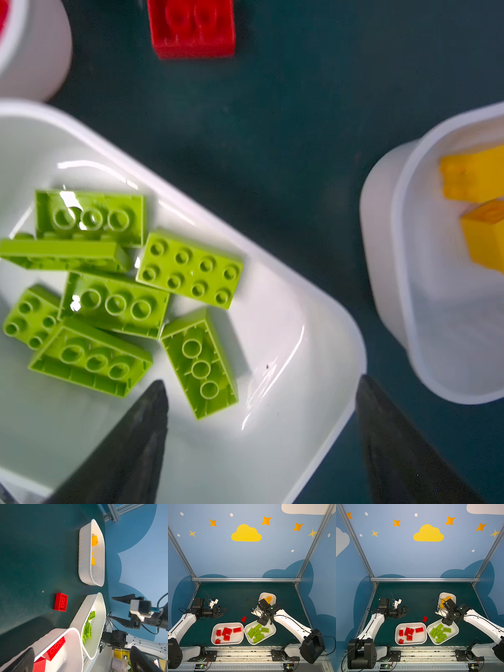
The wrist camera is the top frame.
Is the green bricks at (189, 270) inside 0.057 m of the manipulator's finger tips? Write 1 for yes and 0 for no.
0
